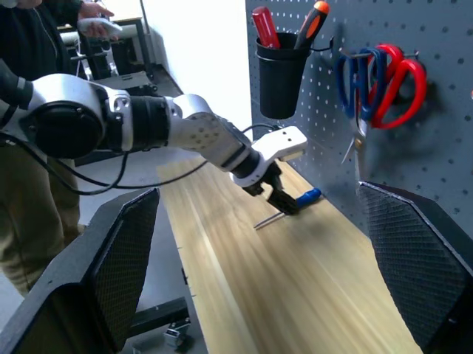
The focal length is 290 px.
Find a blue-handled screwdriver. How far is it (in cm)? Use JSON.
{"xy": [309, 197], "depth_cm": 55.0}
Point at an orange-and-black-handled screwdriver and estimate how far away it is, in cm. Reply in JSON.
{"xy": [318, 15], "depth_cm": 38.3}
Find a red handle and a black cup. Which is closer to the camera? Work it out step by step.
Red handle: at (406, 66), depth: about 28.3 cm
Black cup: at (281, 66), depth: about 42.6 cm
Depths: 28.3 < 42.6
Closer to the camera: red handle
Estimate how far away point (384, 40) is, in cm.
34.5
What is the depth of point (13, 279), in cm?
87.8
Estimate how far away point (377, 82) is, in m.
0.32
